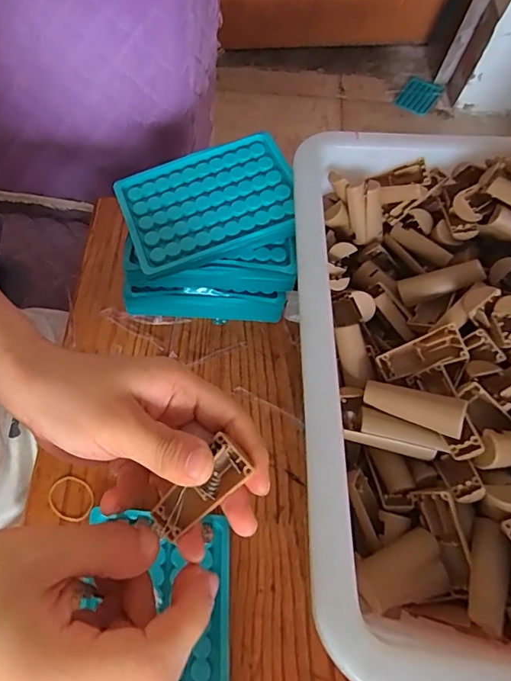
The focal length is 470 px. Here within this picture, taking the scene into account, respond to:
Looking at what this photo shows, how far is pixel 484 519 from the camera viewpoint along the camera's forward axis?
28.8 cm

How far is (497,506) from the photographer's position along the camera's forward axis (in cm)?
28.0

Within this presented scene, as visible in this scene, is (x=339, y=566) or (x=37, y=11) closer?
(x=339, y=566)

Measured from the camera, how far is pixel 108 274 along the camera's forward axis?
0.412 metres

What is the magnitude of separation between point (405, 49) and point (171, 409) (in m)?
1.733

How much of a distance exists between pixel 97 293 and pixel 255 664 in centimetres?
28.7

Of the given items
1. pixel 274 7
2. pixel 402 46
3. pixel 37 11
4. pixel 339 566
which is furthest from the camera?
pixel 402 46

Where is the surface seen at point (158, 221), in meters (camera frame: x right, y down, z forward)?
(-0.075, -0.092, 0.341)

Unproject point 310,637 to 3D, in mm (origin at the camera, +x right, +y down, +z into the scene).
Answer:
(28, 179, 333)

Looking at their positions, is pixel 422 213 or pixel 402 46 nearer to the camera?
pixel 422 213

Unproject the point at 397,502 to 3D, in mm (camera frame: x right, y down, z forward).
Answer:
(73, 85, 295)

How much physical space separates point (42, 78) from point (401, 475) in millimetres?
446

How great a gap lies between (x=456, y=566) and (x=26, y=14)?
50.1cm

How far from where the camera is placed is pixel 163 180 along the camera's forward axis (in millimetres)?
352

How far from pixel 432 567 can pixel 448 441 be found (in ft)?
0.208

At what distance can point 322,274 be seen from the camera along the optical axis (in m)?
0.285

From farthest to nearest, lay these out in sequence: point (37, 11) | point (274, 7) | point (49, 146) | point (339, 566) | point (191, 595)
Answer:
point (274, 7) > point (49, 146) > point (37, 11) > point (339, 566) > point (191, 595)

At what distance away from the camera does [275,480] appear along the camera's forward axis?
0.368 metres

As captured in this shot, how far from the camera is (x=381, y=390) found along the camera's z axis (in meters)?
0.295

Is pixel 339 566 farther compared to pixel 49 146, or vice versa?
pixel 49 146

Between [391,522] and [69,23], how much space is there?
1.464ft

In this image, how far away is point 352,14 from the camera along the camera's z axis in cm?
133.8

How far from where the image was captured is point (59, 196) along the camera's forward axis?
1.733 ft
